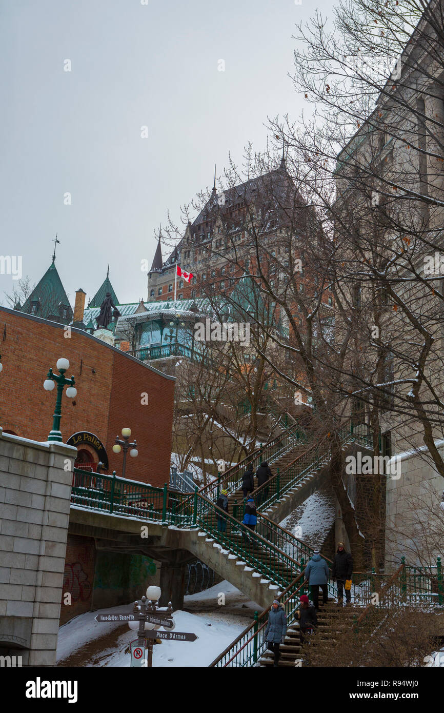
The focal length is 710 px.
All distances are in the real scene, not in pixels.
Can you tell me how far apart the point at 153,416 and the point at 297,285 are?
772 cm

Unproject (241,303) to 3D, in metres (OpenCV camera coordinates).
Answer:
(0.96, -2.56, 34.81)

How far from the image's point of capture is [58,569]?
15.2 metres

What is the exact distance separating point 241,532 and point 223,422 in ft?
64.7

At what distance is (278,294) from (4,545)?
14.7 metres

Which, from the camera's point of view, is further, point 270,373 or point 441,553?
point 270,373

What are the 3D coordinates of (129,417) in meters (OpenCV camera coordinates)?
(-3.43, 2.25, 26.50)

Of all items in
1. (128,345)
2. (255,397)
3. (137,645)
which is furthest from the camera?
(128,345)

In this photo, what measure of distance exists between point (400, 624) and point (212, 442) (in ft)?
74.9

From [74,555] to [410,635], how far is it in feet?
42.6

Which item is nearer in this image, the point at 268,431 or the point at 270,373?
the point at 270,373

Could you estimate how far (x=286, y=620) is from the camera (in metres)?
17.0

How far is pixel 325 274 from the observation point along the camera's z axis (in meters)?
12.0

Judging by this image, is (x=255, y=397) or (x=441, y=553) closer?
(x=441, y=553)

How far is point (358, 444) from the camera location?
93.7ft

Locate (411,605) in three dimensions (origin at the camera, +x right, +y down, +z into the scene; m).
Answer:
(3.96, 5.18, 14.89)

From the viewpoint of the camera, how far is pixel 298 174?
22.6 m

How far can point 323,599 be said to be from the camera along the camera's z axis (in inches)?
702

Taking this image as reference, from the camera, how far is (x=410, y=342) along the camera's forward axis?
1398 centimetres

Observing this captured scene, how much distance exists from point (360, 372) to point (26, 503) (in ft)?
27.4

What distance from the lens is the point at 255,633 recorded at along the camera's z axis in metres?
16.6

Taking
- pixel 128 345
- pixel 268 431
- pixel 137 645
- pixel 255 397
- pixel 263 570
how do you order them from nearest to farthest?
pixel 137 645 → pixel 263 570 → pixel 255 397 → pixel 268 431 → pixel 128 345

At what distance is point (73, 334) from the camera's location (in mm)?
24703
